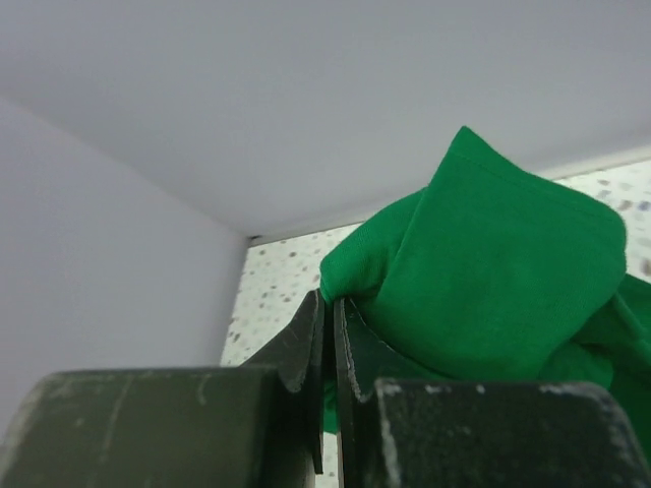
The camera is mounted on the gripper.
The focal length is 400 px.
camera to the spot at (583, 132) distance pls 0.585 metres from the camera.
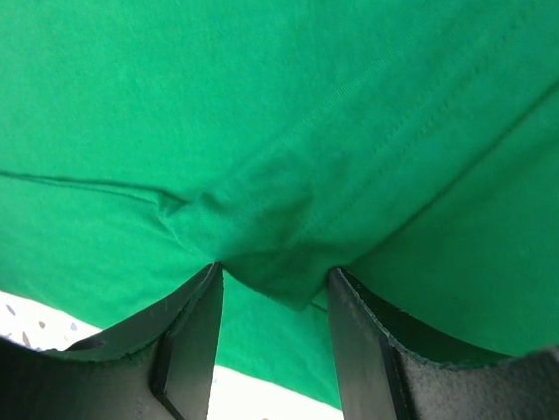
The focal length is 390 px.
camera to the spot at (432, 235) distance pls 0.125 metres from the camera.
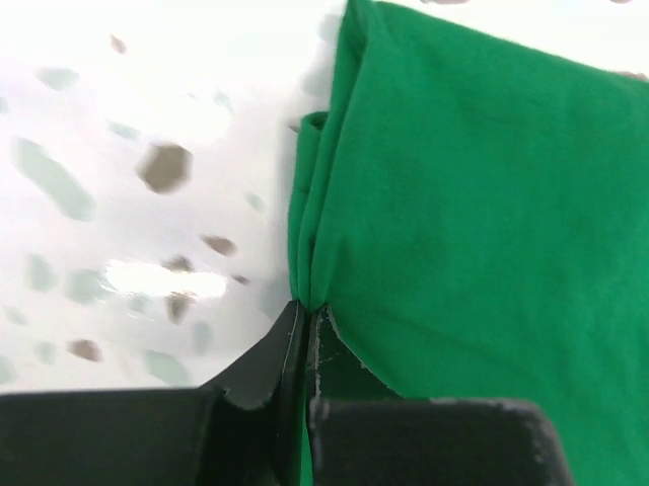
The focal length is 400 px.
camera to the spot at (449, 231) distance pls 0.144 metres from the camera.
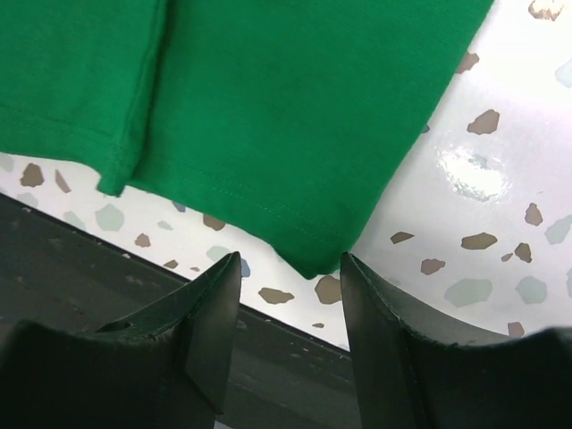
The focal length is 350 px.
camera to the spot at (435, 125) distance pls 0.134 metres from the camera.
